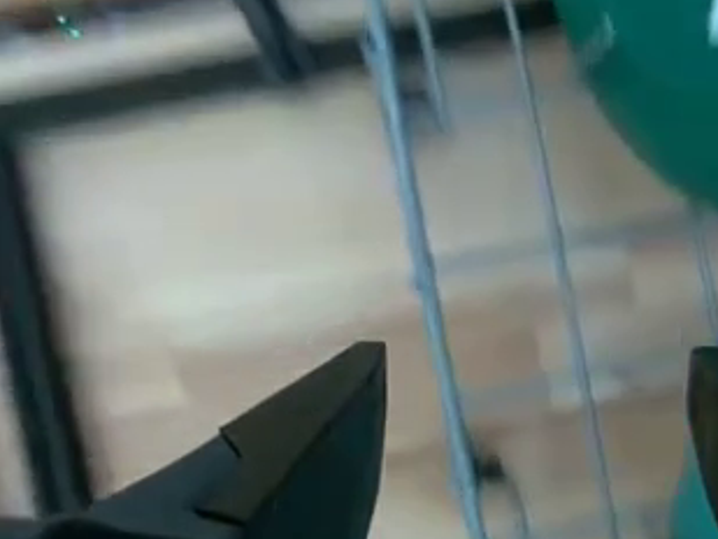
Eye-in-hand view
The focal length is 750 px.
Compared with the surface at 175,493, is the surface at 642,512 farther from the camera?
Yes.
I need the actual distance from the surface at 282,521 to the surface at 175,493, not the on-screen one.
0.009 metres.
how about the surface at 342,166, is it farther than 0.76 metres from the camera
No.
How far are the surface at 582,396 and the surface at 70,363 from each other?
0.252 metres.
